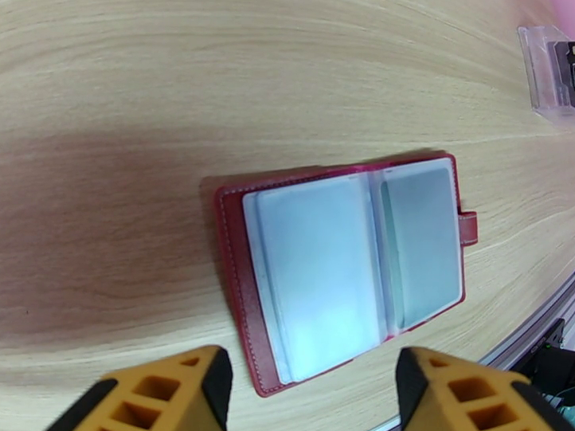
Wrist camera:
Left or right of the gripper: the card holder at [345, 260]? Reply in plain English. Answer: Right, I think.
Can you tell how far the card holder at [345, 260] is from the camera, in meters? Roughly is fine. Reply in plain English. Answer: 0.16m from the camera.
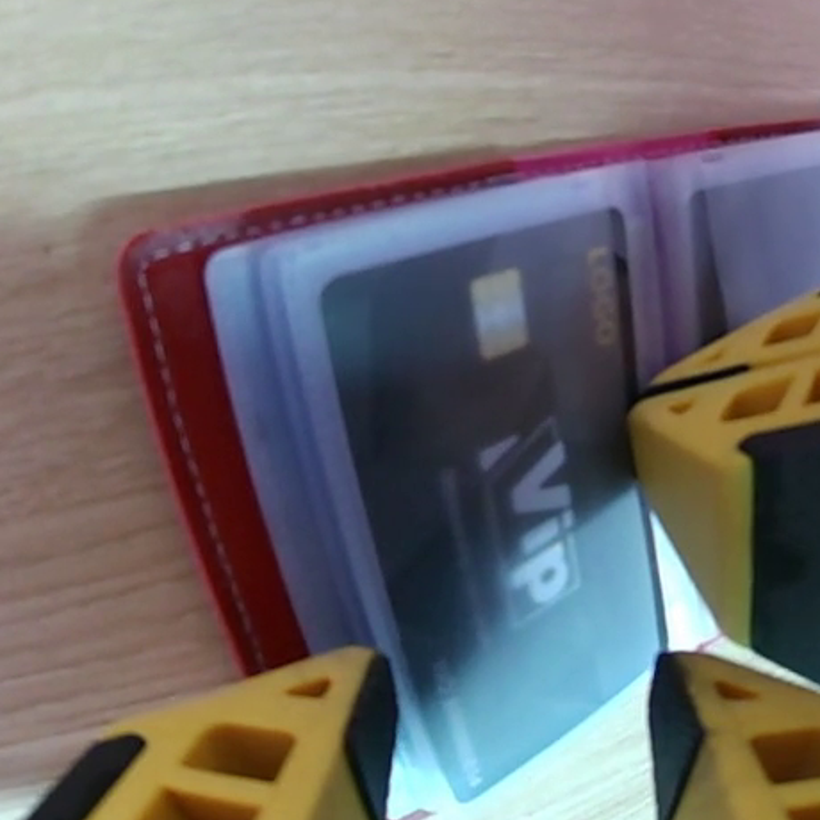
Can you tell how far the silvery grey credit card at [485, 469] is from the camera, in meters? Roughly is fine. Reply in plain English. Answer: 0.10m from the camera.
